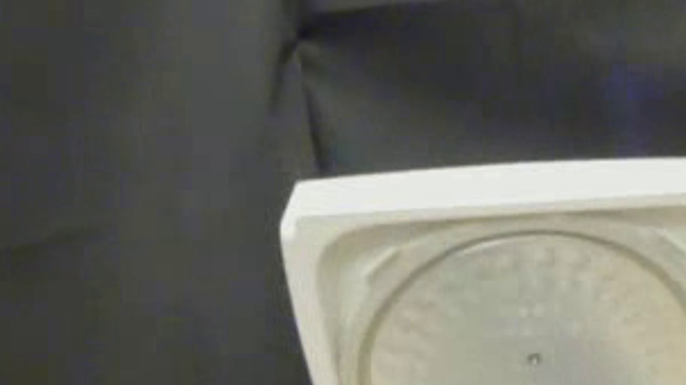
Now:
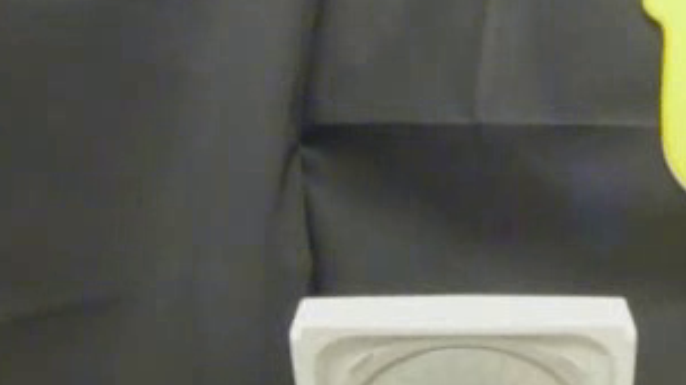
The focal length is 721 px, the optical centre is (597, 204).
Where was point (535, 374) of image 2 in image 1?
[627, 268]
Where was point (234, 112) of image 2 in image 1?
[221, 6]
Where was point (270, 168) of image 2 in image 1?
[264, 65]
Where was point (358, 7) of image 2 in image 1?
out of view
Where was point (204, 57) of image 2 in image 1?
out of view
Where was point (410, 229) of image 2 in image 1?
[434, 128]
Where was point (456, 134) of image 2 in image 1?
[483, 14]
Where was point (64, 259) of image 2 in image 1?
[24, 185]
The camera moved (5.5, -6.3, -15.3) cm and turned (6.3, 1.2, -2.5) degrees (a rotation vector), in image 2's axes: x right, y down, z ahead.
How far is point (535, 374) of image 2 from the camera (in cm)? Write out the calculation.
Same point in image 1: (627, 268)
Lens distortion: too large to triangulate
Estimated depth ~ 54.6 cm
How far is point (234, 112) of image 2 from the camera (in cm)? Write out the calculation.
Same point in image 1: (221, 6)
Lens distortion: too large to triangulate
Estimated depth ~ 96.6 cm
